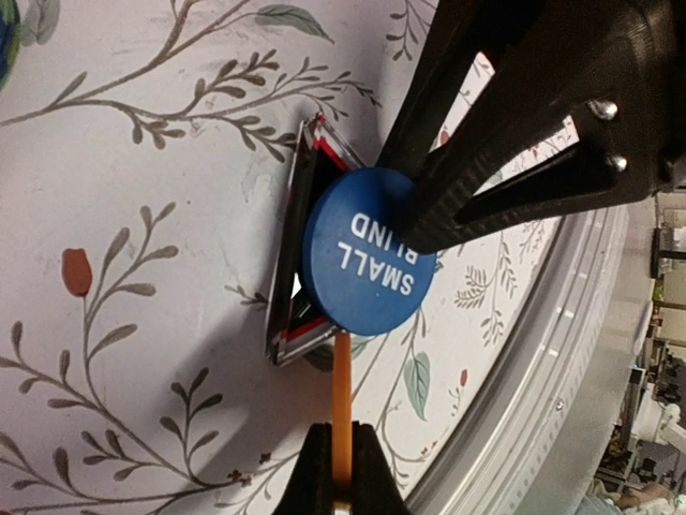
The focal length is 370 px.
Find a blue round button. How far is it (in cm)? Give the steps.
Location: (368, 281)
Opposite edges: (342, 178), (389, 331)
Span in the image = √((389 − 342)² + (331 − 178)²) = 160 px
Physical span ≈ 4.6 cm
Distance = focal length × physical span ÷ span in the image = 370 × 4.6 ÷ 160 = 10.6 cm
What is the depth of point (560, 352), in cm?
23.1
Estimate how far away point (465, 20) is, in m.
0.08
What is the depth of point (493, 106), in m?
0.07
